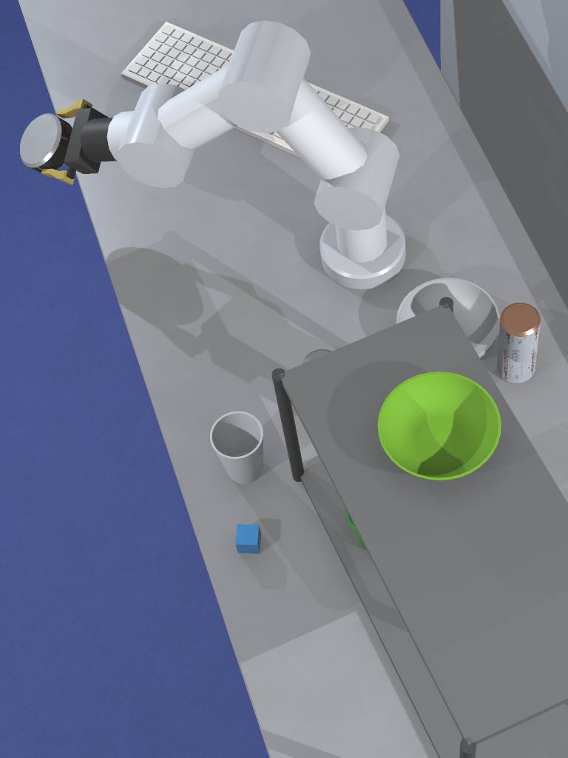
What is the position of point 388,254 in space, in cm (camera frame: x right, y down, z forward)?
(15.3, -18.2, 207.3)

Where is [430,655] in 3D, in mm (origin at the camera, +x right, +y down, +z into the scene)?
(156, 295, 1514)

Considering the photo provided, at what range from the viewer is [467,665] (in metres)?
1.505

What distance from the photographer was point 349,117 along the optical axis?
2.232 meters

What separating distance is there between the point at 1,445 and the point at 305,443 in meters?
1.180

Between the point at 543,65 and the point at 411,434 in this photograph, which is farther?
the point at 543,65

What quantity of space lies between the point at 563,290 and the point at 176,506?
0.882 meters

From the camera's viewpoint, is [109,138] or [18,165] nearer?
[109,138]

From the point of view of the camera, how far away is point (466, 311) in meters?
2.042

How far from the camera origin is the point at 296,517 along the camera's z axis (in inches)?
75.39

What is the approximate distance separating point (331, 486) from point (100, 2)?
101.7 cm

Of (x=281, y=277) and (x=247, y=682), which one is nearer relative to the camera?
(x=247, y=682)

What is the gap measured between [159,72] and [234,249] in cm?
37.1

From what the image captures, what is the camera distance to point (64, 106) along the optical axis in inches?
91.47

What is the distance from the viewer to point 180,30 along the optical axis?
7.744 feet

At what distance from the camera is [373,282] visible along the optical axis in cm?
207.1

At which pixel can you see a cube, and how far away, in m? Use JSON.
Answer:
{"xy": [248, 539], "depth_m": 1.874}

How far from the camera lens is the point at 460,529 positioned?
1.583 meters

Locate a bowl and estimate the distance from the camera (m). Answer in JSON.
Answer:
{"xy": [439, 426], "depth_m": 1.646}
